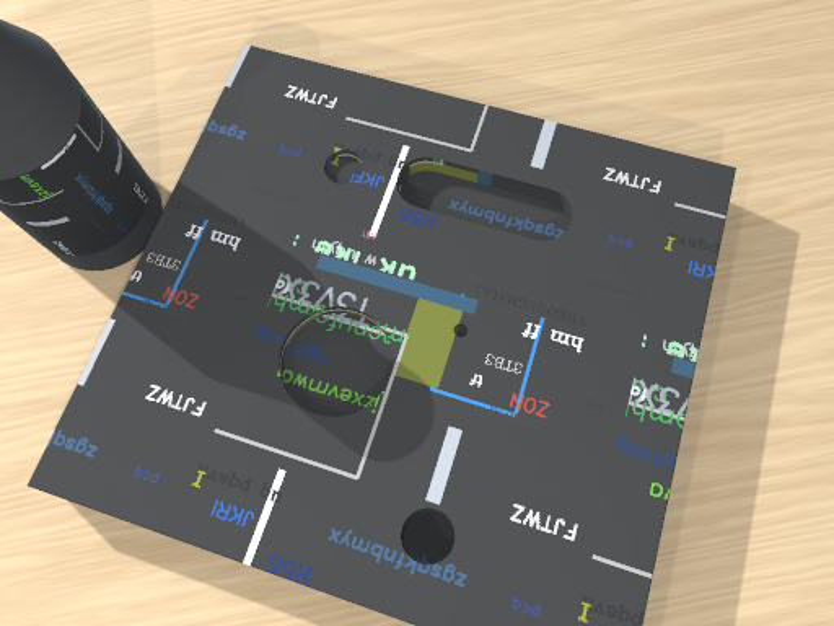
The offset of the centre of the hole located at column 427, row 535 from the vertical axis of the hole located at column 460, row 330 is 2.8 inches.
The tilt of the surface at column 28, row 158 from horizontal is 90°.
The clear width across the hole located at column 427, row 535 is 0.7 inches.
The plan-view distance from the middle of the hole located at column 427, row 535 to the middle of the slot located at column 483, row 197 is 4.9 inches.
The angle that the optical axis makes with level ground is 70°.
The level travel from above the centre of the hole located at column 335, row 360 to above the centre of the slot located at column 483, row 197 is 3.3 inches.
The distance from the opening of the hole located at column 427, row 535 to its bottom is 0.6 inches.
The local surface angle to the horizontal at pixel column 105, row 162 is 90°.
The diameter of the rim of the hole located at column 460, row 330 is 0.2 inches.
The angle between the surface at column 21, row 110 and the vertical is 26°.
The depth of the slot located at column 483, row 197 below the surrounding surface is 0.4 inches.
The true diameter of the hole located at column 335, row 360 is 1.6 inches.
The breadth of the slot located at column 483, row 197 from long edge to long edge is 0.9 inches.
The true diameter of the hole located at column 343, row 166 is 0.6 inches.
